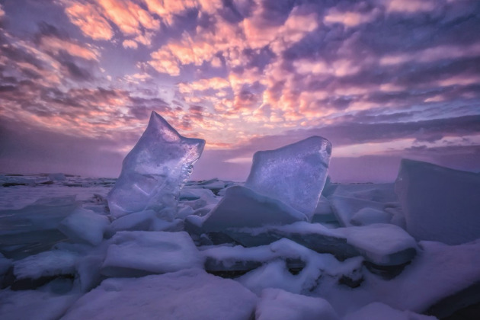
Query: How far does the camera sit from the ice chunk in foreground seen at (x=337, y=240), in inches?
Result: 48.9
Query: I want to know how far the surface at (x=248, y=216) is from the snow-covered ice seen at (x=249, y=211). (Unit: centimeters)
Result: 3.1
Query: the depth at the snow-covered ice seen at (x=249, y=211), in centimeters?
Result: 143.1
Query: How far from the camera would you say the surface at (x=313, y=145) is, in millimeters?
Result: 1767
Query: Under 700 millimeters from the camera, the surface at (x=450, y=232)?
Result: No
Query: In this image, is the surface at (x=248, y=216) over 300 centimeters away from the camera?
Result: No
